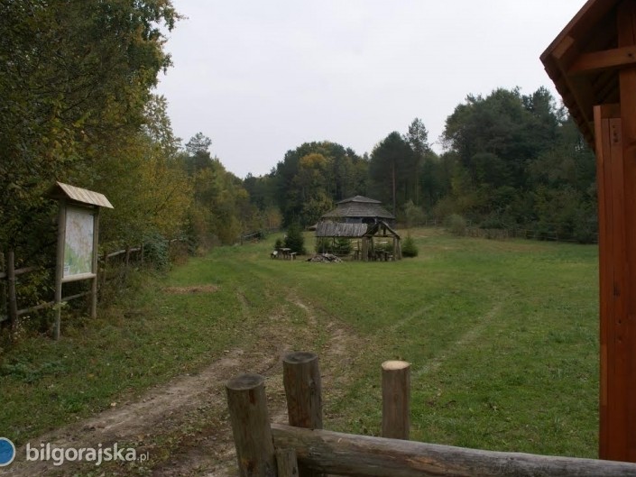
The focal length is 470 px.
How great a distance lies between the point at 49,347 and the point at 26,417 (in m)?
2.96

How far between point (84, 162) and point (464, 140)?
58.7 meters

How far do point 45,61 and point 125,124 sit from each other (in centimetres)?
316

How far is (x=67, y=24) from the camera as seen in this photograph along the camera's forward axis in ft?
29.4

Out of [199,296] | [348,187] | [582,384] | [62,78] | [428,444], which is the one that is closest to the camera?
[428,444]

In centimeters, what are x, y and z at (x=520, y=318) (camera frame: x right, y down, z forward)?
(479, 190, 1087)

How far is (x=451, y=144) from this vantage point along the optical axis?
6703 centimetres

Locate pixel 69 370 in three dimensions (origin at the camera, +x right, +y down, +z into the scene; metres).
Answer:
(-3.68, 1.95, 7.02)

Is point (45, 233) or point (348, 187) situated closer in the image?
point (45, 233)

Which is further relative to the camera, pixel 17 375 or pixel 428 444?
pixel 17 375

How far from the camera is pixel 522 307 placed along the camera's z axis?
40.0 ft

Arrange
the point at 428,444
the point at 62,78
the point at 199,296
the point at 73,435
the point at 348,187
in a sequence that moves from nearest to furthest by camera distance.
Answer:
the point at 428,444
the point at 73,435
the point at 62,78
the point at 199,296
the point at 348,187

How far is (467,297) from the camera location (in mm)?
14238

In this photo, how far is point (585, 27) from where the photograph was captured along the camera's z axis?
3050mm

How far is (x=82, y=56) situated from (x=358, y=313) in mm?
8430

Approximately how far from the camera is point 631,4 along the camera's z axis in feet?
9.96

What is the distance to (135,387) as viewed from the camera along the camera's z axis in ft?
21.0

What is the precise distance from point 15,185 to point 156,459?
5.09 m

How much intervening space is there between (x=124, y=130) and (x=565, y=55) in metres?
10.6

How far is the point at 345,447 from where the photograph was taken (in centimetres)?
268

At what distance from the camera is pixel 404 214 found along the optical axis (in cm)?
6181

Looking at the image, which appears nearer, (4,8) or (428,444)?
(428,444)

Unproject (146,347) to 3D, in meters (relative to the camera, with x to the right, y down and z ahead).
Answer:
(-3.03, 1.94, 8.37)
